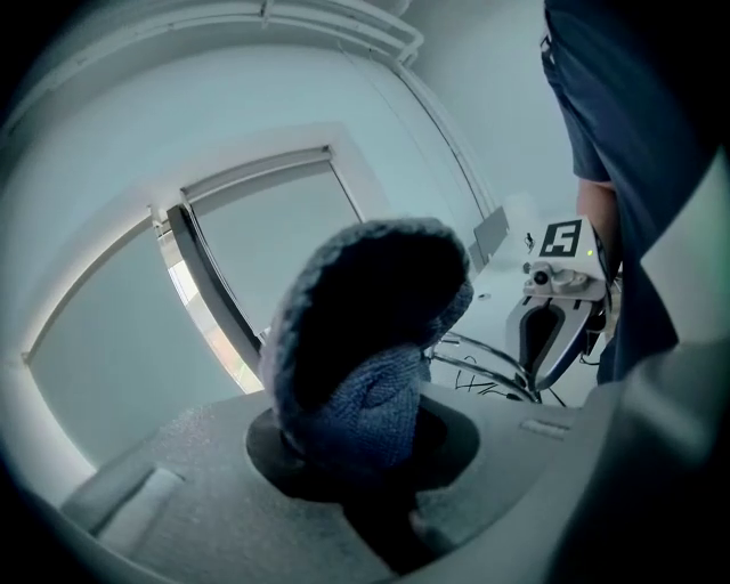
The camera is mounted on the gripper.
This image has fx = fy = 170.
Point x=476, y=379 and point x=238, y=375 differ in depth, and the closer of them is point x=476, y=379.
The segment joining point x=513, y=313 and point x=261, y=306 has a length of 76.2cm.
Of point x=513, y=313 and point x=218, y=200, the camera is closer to point x=513, y=313.
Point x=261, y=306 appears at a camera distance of 64.0cm.
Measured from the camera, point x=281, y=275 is 68.0cm away.
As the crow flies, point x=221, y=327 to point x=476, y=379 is 90.9cm.
